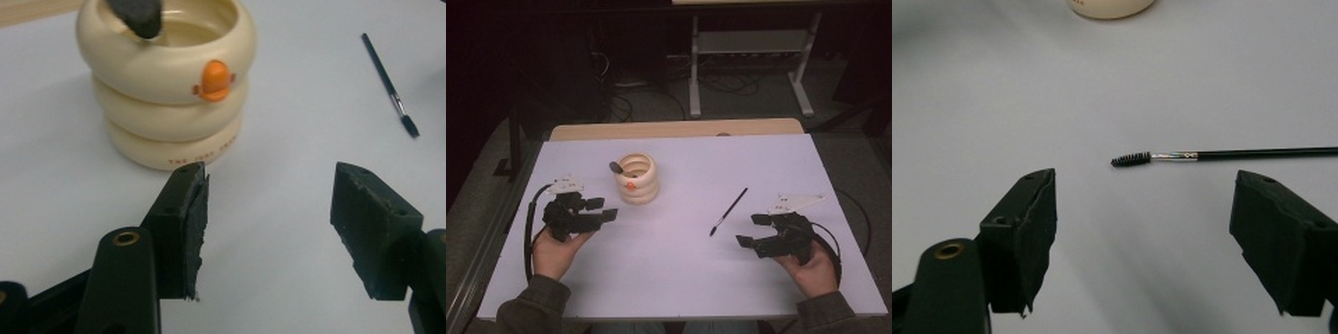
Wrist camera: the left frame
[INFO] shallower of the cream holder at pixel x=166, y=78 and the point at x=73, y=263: the cream holder at pixel x=166, y=78
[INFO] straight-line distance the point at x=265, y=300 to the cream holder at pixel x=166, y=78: 13.9 cm
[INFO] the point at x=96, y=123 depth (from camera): 24.6 cm
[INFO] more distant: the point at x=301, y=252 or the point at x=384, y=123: the point at x=384, y=123
